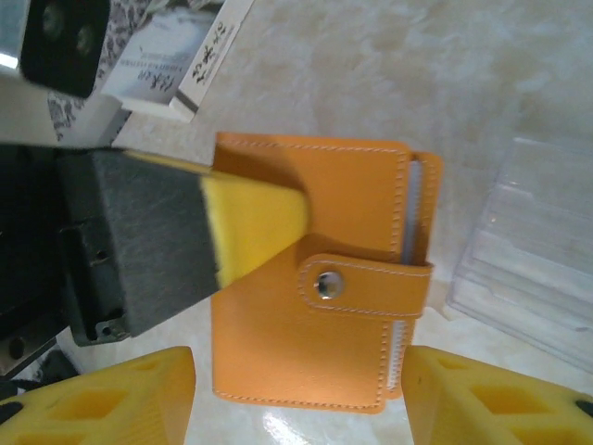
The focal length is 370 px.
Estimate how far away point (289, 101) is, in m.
0.429
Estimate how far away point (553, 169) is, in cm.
28.4
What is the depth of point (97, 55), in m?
0.141
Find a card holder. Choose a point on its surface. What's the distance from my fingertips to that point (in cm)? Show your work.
Where the fingertips would meet: pixel (299, 364), depth ≈ 9.3 cm
Card holder: pixel (301, 340), depth ≈ 13.9 cm
Forward = object depth − fingertip depth = 13.9 − 9.3 = 4.6 cm
Right of the fingertips ≈ 0.1 cm
Down from the fingertips ≈ 0.8 cm
Total distance = √(forward² + right² + down²) = √(4.6² + 0.1² + 0.8²) = 4.7 cm
